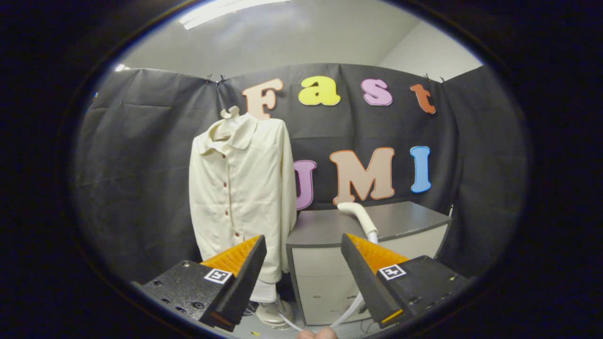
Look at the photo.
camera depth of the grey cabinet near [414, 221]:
37cm
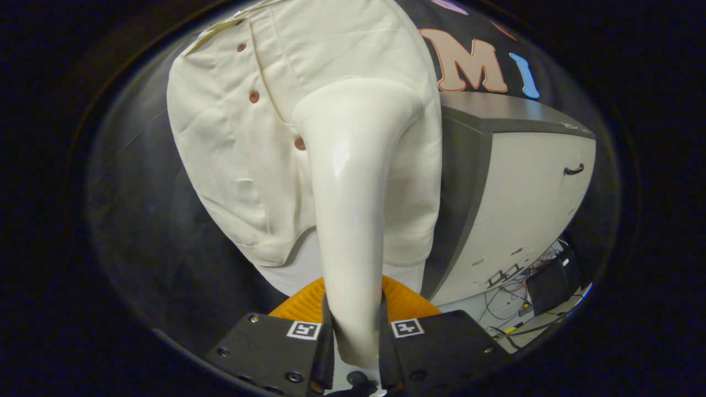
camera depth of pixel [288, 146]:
17cm
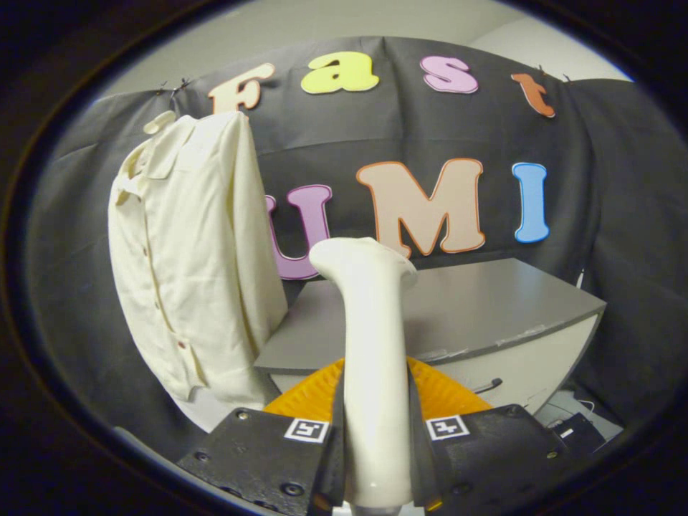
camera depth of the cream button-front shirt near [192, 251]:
28cm
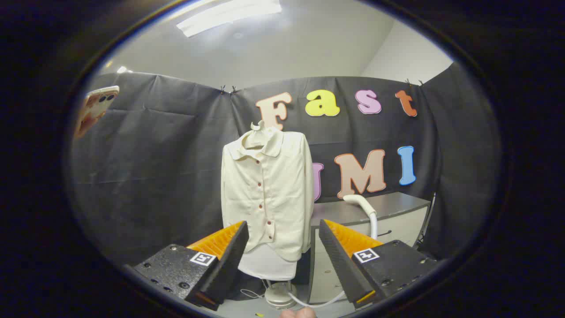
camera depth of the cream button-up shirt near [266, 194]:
56cm
